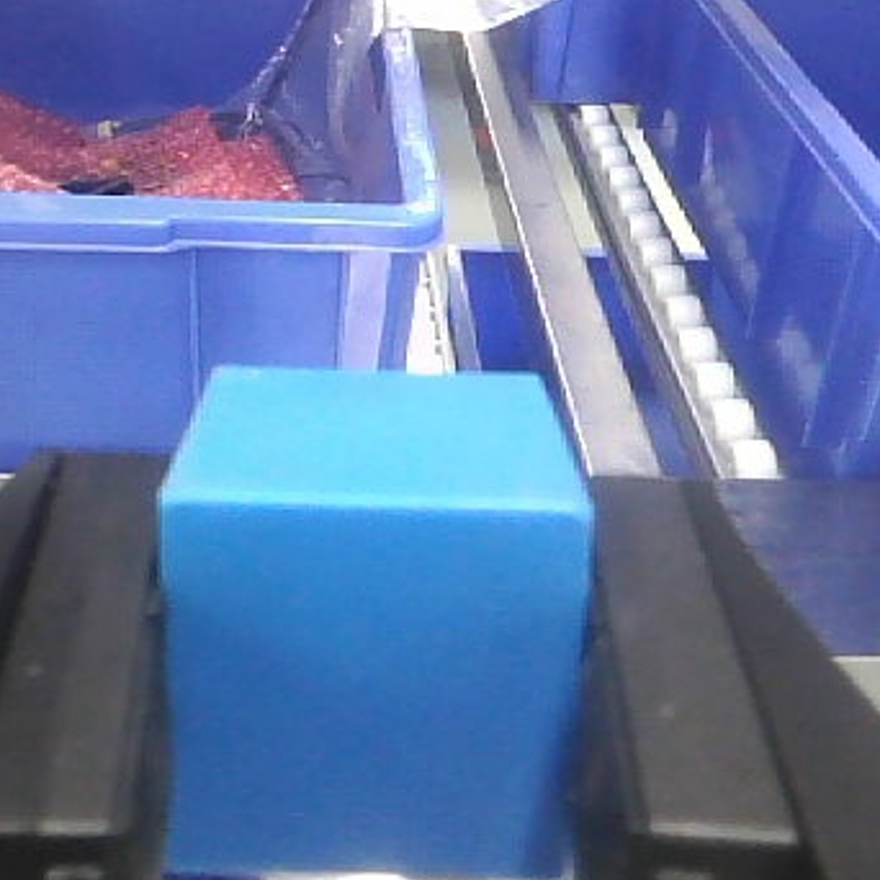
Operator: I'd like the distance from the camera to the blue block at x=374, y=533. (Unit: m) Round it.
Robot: Around 0.10 m
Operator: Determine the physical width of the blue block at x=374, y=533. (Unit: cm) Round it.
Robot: Around 3 cm
